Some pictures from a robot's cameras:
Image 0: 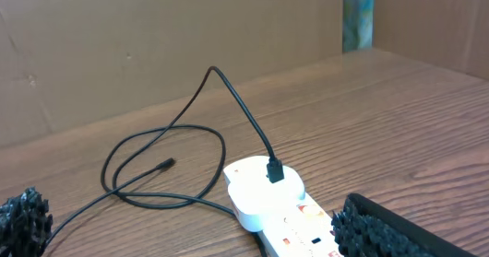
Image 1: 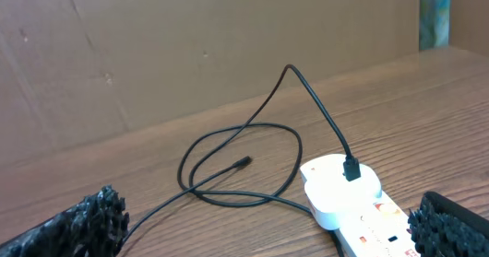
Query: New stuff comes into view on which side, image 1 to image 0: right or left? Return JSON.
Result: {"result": "right"}
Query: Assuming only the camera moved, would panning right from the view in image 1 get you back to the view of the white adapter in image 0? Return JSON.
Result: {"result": "yes"}
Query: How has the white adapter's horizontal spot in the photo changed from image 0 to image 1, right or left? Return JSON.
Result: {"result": "right"}
